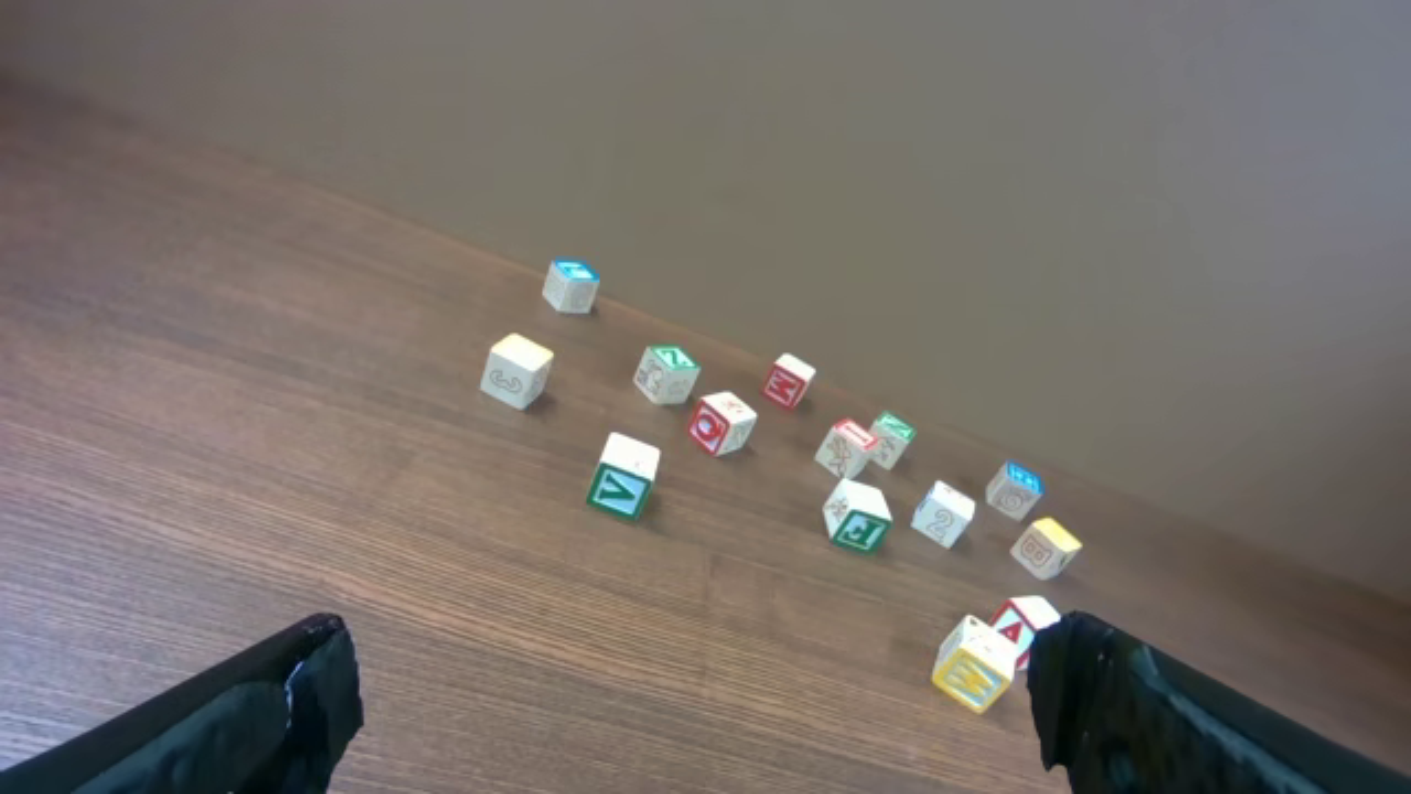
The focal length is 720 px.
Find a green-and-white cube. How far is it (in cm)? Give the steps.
Position in the image: (669, 371)
Edges: (654, 403), (678, 346)
Span in the image = sqrt((678 - 654)^2 + (403 - 346)^2) = 62 px
Real span ≈ 4.4 cm
Distance from the camera = focal length * real span / span in the image = 720 * 4.4 / 62 = 51.1 cm
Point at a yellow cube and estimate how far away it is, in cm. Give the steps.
Position in the image: (973, 673)
Edges: (954, 696), (998, 632)
Span in the image = sqrt((998 - 954)^2 + (696 - 632)^2) = 78 px
Real span ≈ 4.0 cm
Distance from the camera = focal length * real span / span in the image = 720 * 4.0 / 78 = 36.9 cm
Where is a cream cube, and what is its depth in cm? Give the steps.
Position in the image: (521, 360)
Edges: (502, 400), (530, 343)
Span in the image = sqrt((530 - 502)^2 + (400 - 343)^2) = 64 px
Real span ≈ 3.8 cm
Distance from the camera = focal length * real span / span in the image = 720 * 3.8 / 64 = 42.8 cm
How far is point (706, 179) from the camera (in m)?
0.57
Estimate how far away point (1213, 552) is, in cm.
68.3
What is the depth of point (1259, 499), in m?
0.72
